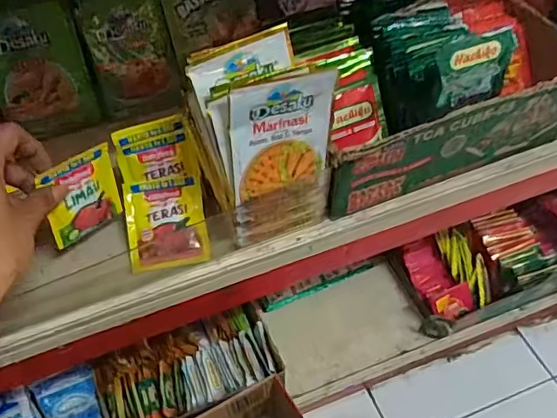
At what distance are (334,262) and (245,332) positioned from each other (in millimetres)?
219

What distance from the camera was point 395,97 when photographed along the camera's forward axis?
1.583ft

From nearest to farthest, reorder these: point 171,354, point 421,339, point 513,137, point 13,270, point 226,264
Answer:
point 13,270 → point 226,264 → point 513,137 → point 171,354 → point 421,339

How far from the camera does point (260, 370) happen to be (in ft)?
2.467

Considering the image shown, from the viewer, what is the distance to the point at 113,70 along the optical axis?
0.567 metres

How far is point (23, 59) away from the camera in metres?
0.501

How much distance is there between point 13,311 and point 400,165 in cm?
35.1

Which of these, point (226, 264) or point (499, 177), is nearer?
point (226, 264)

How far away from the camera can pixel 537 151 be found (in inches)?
21.42

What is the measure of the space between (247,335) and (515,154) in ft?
1.457

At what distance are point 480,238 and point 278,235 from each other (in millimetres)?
566

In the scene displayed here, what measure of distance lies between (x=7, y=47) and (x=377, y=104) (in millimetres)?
345

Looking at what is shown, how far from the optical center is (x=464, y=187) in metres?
0.538

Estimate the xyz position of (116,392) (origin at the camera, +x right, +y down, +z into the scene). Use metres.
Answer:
(-0.223, 0.253, 0.712)

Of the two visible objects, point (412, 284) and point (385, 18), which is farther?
point (412, 284)

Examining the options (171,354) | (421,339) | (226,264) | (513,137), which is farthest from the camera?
(421,339)

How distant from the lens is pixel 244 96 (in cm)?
36.5

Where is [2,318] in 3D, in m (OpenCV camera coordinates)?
(-0.227, 0.090, 0.424)

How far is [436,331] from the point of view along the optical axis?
0.869 m

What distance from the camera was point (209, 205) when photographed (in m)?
0.489

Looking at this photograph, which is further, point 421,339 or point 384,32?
point 421,339

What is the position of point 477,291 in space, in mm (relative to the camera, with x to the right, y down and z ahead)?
(318, 132, 859)

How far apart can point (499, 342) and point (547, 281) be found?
14.7 centimetres
